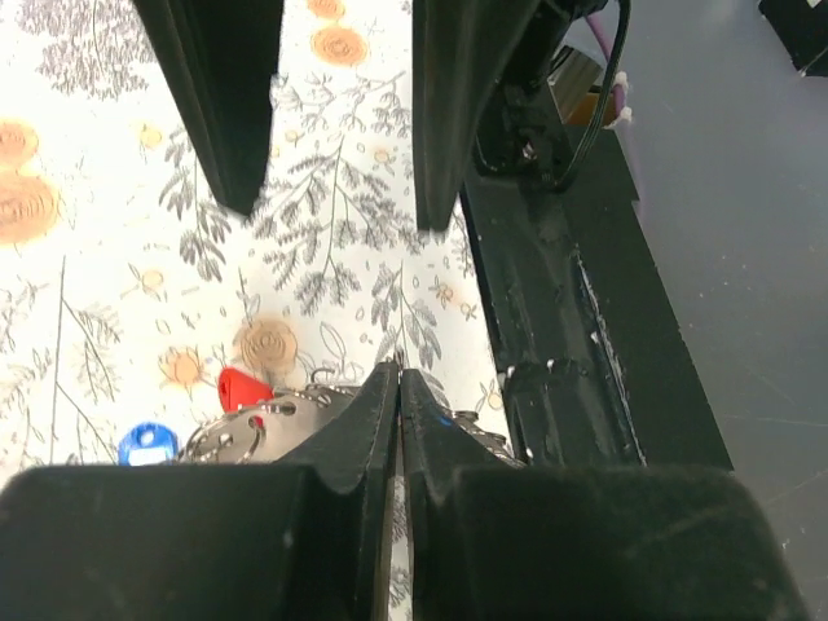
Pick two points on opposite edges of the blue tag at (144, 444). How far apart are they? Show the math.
Real span ≈ 2.3 cm
Endpoints: (119, 444), (177, 444)
Span in pixels = 177 - 119 = 58 px
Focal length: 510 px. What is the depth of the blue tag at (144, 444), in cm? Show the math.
Distance from the camera = focal length · real span / span in pixels = 510 · 2.3 / 58 = 20.2 cm
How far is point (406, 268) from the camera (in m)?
0.278
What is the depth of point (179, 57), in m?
0.086
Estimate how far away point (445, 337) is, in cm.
26.5
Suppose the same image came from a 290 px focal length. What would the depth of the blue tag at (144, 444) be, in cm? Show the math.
Distance from the camera = focal length · real span / span in pixels = 290 · 2.3 / 58 = 11.5 cm
